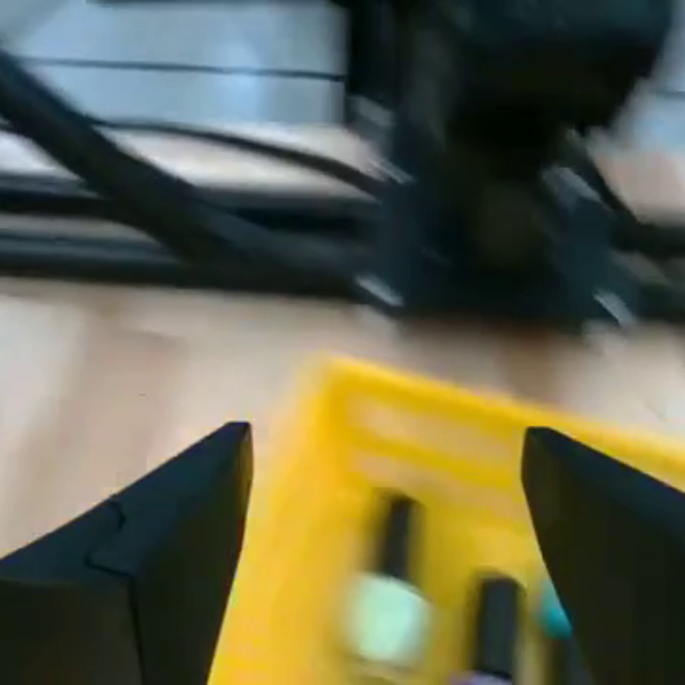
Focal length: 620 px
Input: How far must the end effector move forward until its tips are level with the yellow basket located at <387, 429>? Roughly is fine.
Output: 4 in
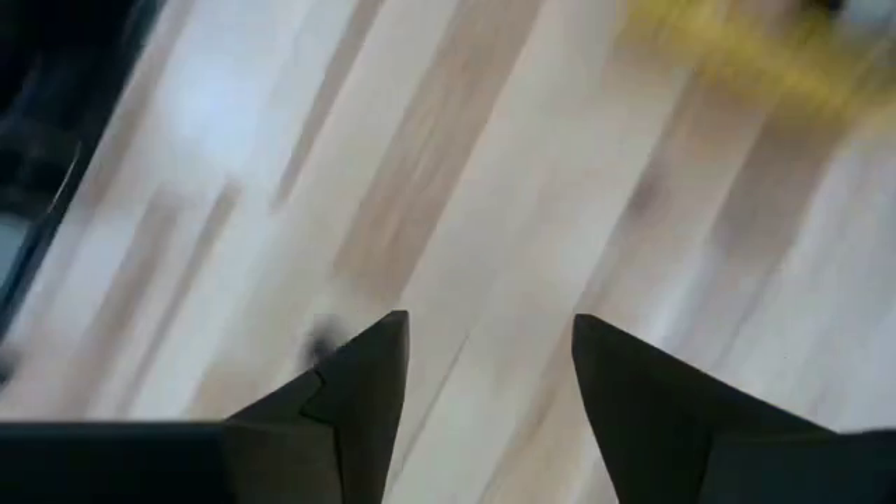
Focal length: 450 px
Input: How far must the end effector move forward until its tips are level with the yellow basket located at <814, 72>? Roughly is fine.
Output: 6 in
